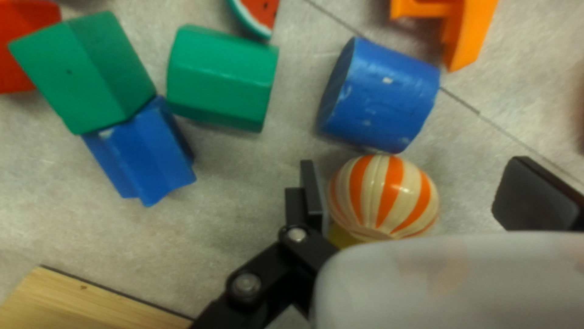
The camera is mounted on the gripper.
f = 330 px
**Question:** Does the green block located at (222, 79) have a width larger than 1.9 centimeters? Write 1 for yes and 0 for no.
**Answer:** 1

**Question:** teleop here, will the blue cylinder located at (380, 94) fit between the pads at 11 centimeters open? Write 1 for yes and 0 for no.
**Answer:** 1

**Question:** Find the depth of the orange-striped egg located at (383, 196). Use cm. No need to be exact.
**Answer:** 14

